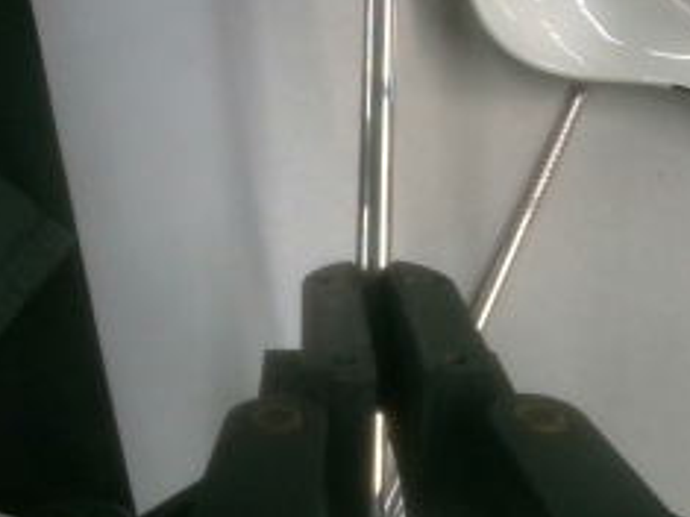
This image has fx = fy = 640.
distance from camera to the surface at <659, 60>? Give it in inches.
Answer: 6.4 inches
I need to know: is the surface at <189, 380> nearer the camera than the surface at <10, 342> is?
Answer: yes
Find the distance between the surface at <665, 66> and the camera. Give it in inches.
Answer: 6.4 inches
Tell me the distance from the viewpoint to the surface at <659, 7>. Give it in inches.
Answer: 6.4 inches
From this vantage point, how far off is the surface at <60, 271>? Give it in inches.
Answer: 7.9 inches
